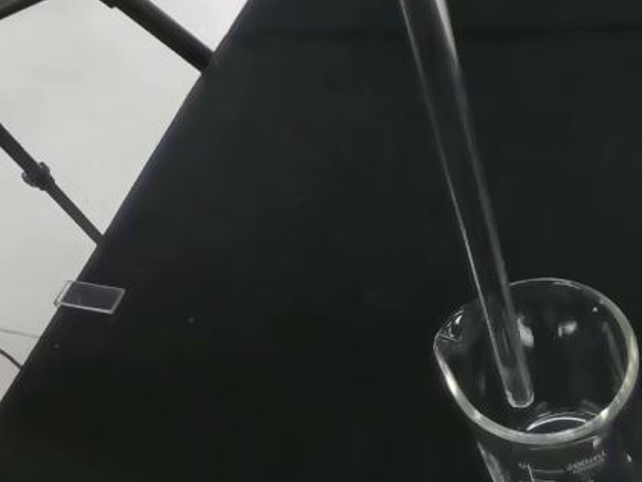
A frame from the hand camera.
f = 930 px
Tell me which of the surface at (337, 308) and the surface at (25, 325) sits nearer to the lens.
the surface at (337, 308)
For the log: distance between the surface at (25, 325) and the surface at (337, 308)? No need to be exact.
about 127 centimetres
Tell me the distance from the viewpoint to the surface at (337, 464). No need to be exact.
about 45 centimetres
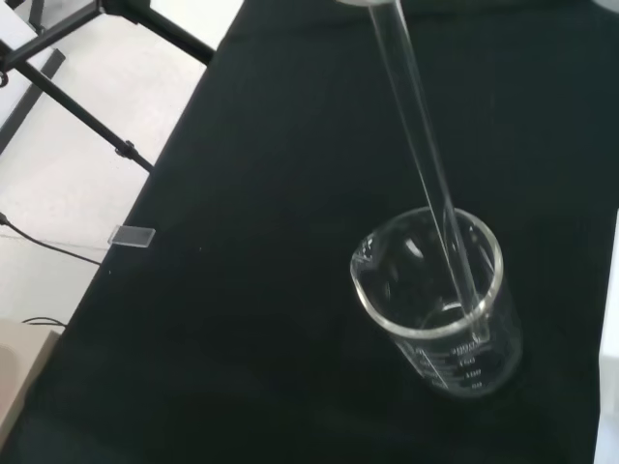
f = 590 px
Tell me which of the surface at (206, 238) and the surface at (413, 410) sits nearer to the lens.
the surface at (413, 410)
For the log: distance between the surface at (427, 52) and the surface at (273, 259)? No need to be exact.
about 22 centimetres
Tell me the distance from the viewpoint to the surface at (453, 70). No need to be exact.
about 47 centimetres
